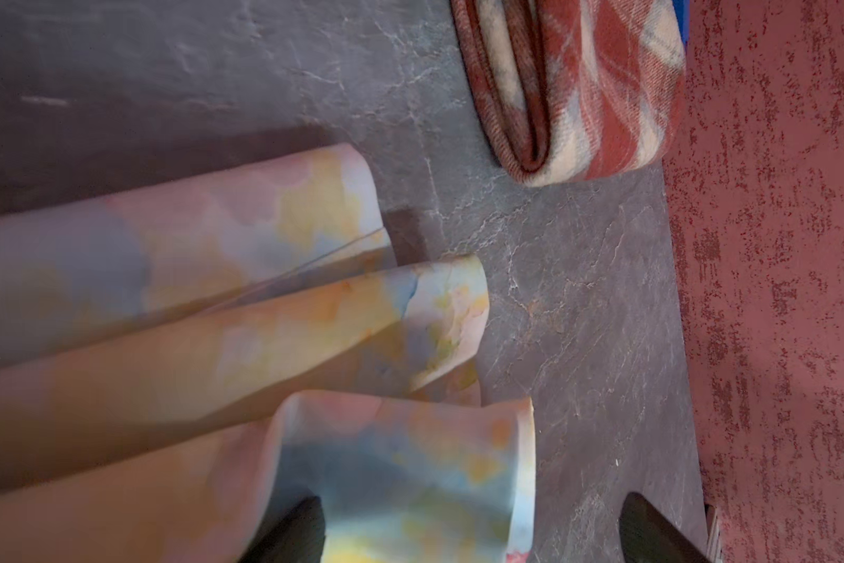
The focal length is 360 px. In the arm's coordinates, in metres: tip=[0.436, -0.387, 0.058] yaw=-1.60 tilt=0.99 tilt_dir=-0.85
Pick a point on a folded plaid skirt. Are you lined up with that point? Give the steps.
Folded plaid skirt: at (583, 88)
Where the gripper would land if lowered vertically: (373, 482)
Error right in the picture ≈ 0.077 m
Error up in the picture ≈ 0.160 m
Picture right, in the arm's axes = (cos(yaw), sin(yaw)) = (cos(-1.60), sin(-1.60)) = (-0.029, -1.000)
Picture up, in the arm's axes = (-sin(yaw), cos(yaw)) = (1.000, -0.029)
Move = error right × picture right + error up × picture up = 0.077 × (-0.029, -1.000) + 0.160 × (1.000, -0.029) = (0.158, -0.082) m
New position = tip + move = (0.436, -0.387) + (0.158, -0.082) = (0.594, -0.469) m
Distance to move = √(0.158² + (-0.082)²) = 0.178 m
Lined up (within 0.02 m)? 0.178 ≥ 0.02, so no
